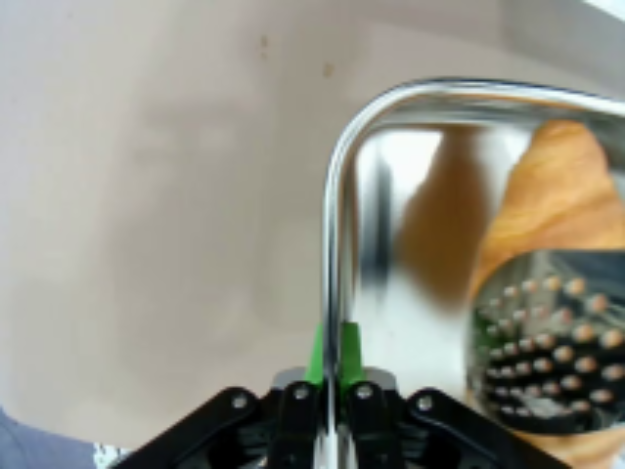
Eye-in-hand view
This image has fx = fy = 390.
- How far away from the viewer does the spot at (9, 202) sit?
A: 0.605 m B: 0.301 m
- B
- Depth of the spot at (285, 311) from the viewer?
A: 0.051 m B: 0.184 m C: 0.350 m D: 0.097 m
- C
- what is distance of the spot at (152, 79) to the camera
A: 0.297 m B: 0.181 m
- A
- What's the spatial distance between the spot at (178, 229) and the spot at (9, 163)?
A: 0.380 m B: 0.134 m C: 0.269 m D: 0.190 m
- D
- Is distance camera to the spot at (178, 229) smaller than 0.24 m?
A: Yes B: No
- B
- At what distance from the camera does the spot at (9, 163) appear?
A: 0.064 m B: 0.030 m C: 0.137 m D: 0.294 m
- D
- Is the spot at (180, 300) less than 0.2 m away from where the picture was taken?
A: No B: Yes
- A
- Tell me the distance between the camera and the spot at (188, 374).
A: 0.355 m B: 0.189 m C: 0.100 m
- A
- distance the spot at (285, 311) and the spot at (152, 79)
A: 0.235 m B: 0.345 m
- A
